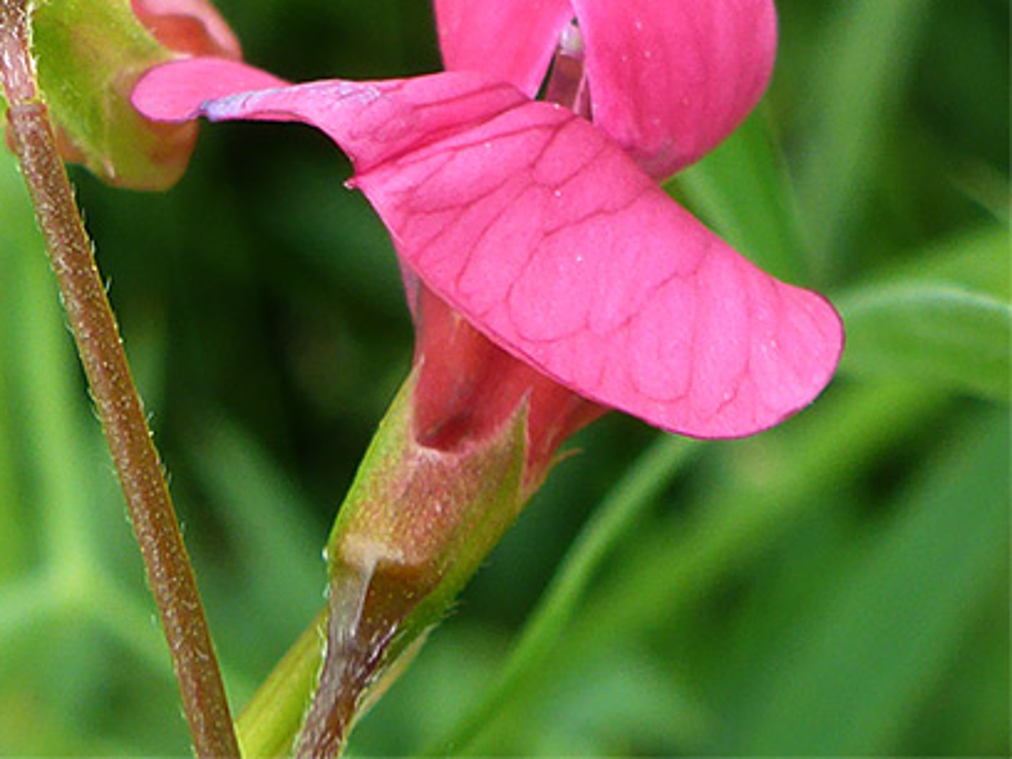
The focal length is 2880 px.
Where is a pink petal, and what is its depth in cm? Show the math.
Location: (551, 244)
Opposite edges: (164, 65), (814, 393)
Size in the image = sqrt((814 - 164)**2 + (393 - 65)**2) = 728 px
Physical size ~ 1.3 cm
Depth = focal length * physical size / size in the image = 2880 * 1.3 / 728 = 5.1 cm
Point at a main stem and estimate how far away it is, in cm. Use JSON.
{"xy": [102, 365], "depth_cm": 5.4}
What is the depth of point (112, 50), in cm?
5.9
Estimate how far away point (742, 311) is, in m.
0.05
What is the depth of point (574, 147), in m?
0.05
